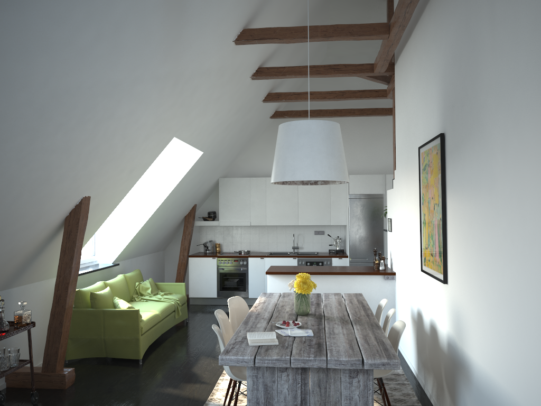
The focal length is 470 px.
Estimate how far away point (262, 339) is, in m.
3.312
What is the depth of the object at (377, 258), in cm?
640.0
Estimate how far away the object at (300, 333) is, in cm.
351.5
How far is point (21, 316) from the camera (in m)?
4.060
